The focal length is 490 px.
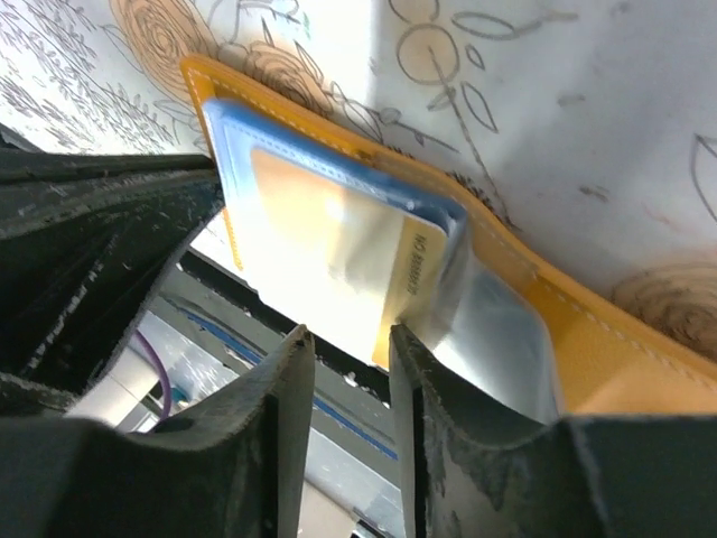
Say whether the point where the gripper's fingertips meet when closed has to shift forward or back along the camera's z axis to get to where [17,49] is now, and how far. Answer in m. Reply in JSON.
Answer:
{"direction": "forward", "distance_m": 0.039}

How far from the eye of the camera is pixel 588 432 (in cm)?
3.4

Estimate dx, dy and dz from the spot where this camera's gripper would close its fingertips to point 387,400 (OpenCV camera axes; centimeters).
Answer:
(1.6, 4.2, 7.9)

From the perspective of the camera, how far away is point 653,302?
0.10m

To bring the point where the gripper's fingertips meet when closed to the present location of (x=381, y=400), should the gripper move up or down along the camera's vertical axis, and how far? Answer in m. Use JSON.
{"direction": "down", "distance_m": 0.043}

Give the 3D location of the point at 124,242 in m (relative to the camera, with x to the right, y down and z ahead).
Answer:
(-0.066, -0.007, 0.137)

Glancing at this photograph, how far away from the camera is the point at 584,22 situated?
0.229 ft

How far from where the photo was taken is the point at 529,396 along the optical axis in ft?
0.40

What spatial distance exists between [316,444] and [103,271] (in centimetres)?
27.9

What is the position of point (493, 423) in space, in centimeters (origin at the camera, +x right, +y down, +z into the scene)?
(2.1, 2.4, 7.5)

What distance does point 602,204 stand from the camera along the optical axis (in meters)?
0.09

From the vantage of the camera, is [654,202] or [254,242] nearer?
[654,202]

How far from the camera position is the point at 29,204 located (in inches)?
4.26

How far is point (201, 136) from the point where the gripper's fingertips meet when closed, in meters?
0.08

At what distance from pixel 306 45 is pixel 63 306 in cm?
9.0

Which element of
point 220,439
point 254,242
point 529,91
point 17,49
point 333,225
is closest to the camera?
point 220,439

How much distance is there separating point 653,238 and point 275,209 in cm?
9.4

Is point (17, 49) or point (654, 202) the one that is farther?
point (17, 49)

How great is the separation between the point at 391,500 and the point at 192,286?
0.743ft

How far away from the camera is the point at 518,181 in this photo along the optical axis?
0.10 m

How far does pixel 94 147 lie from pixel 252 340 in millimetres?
129

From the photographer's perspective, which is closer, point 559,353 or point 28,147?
point 559,353

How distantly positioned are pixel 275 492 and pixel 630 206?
0.08 metres

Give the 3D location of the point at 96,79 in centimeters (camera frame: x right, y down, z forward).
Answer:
(-9.1, -6.6, 16.7)

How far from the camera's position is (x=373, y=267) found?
13.2cm

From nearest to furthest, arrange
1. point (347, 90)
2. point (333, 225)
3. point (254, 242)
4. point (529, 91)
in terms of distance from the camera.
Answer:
point (529, 91), point (347, 90), point (333, 225), point (254, 242)

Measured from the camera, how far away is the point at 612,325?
0.10 meters
